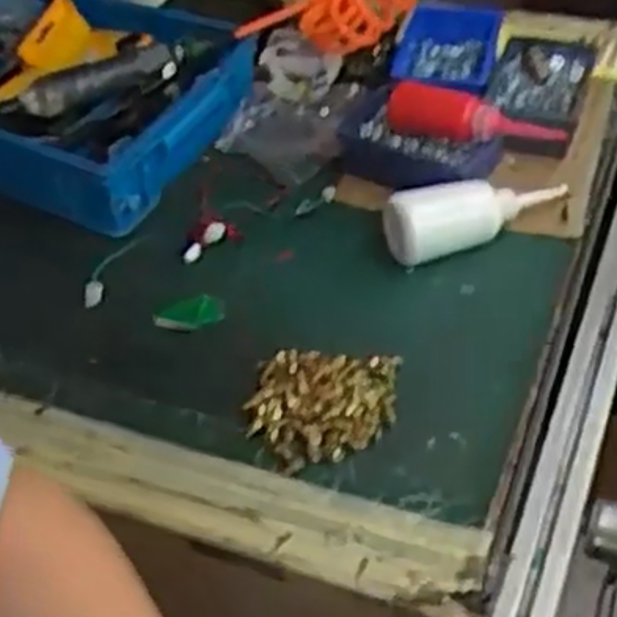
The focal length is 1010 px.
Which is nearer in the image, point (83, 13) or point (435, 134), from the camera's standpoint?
point (435, 134)

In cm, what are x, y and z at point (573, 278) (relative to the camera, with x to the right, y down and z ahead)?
(23.1, -2.6, 89.3)

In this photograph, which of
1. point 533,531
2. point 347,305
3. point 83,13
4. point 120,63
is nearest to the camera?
point 533,531

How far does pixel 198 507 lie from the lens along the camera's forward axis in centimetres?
74.6

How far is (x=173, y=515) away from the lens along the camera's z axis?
744 mm

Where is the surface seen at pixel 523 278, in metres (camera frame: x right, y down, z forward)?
(0.188, -0.026, 0.896)

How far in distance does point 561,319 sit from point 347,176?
11.47 inches

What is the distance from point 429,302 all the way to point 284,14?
39.5 centimetres

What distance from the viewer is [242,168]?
1042 millimetres

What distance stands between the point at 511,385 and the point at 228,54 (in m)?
0.473

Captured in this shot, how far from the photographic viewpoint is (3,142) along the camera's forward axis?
3.259ft

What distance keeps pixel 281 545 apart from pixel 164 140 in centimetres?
45.9

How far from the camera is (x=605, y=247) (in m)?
0.964

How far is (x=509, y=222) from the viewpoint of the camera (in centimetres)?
94.5

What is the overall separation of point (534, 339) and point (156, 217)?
404 millimetres

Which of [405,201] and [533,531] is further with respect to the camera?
[405,201]

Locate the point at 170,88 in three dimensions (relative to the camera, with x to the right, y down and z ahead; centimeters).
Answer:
(-14.5, -23.0, 105.8)

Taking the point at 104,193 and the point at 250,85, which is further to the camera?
the point at 250,85

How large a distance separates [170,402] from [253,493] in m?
0.130

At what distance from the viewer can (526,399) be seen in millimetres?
794

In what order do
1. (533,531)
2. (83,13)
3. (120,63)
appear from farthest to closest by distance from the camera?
(83,13) > (120,63) > (533,531)

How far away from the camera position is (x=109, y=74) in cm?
105.5

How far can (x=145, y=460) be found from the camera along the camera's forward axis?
2.547ft
